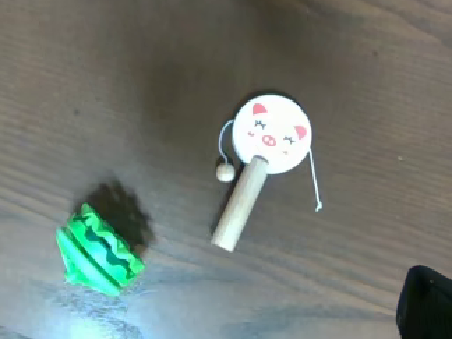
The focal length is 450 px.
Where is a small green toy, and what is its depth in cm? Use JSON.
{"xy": [101, 251], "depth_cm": 23.8}
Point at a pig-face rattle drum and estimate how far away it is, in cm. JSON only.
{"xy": [264, 163], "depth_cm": 28.2}
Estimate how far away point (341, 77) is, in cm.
30.2
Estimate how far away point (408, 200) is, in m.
0.292
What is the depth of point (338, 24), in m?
0.307
